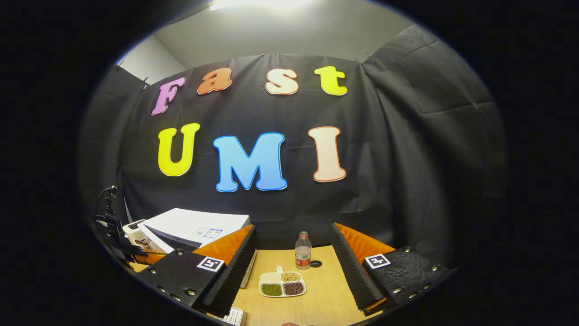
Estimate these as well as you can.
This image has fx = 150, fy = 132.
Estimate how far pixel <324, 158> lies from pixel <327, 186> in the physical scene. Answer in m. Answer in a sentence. It comes to 0.157 metres.
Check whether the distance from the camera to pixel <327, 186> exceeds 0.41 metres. yep
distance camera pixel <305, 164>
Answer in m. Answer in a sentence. It's about 0.680 metres away.
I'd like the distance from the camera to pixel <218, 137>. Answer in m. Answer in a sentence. It's 0.624 metres away.
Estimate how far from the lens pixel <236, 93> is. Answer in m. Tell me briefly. About 0.632 metres.
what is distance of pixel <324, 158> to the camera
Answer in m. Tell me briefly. Depth: 0.682 metres.
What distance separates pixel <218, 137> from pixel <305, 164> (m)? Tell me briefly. Around 0.444 metres, point to point.
